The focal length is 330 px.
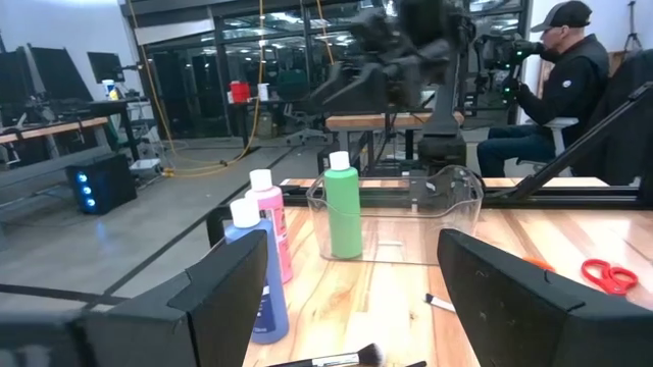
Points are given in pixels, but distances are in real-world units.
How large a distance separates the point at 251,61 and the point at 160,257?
10.929 ft

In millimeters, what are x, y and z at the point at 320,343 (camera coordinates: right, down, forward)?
(-9, 173, 363)

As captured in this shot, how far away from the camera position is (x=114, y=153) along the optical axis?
3292 mm

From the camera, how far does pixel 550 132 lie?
190.6cm

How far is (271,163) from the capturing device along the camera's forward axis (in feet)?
13.307

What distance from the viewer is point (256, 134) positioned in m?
5.033

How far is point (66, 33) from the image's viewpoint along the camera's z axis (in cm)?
383.5

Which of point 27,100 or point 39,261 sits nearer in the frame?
point 39,261

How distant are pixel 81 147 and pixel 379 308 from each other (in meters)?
3.864

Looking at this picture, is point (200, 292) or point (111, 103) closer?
point (200, 292)

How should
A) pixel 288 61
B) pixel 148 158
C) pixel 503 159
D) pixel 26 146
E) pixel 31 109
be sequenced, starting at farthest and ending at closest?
pixel 288 61, pixel 148 158, pixel 31 109, pixel 26 146, pixel 503 159

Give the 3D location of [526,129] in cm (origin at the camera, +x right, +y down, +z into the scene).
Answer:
(125.3, -35.9, 207.3)

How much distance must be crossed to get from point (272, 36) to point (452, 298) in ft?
16.460

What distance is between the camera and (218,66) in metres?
4.767

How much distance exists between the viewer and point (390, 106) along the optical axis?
15.81 inches

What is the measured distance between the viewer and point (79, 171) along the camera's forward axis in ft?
9.568

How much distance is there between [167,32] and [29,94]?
220.6cm

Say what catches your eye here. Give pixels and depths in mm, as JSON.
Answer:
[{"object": "green bottle", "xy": [343, 212], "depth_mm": 485}]
